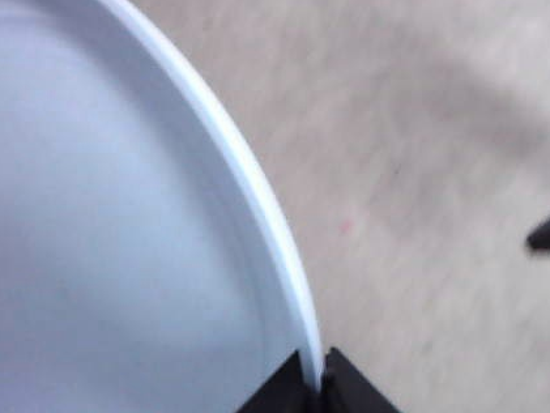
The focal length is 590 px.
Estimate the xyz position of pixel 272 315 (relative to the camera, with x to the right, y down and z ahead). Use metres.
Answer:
(-0.001, 0.026, 0.141)

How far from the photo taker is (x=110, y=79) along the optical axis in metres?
0.144

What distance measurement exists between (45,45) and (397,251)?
0.432m

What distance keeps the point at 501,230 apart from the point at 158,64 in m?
0.501

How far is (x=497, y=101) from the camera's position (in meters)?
0.649

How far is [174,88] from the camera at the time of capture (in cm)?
13.3

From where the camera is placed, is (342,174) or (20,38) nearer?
(20,38)

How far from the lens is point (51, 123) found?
0.513 feet

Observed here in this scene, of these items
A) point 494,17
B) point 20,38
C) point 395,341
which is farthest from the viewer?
point 494,17

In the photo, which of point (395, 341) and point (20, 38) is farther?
point (395, 341)

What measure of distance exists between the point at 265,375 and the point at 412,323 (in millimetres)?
383

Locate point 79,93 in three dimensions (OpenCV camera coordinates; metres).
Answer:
(-0.047, -0.027, 0.150)

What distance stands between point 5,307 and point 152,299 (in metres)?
0.057

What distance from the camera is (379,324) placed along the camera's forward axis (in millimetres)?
502

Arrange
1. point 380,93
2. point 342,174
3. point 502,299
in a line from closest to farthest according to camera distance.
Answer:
point 502,299
point 342,174
point 380,93

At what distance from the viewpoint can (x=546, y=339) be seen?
0.514 m

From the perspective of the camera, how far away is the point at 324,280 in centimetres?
51.6

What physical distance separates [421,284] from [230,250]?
16.32 inches

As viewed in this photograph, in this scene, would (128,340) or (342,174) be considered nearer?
(128,340)

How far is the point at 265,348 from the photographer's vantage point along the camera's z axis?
14.5cm

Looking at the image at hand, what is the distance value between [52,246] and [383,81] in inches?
20.54

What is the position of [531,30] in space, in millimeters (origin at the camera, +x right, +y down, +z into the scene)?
(308, -211, 713)

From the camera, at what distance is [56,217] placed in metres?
0.166
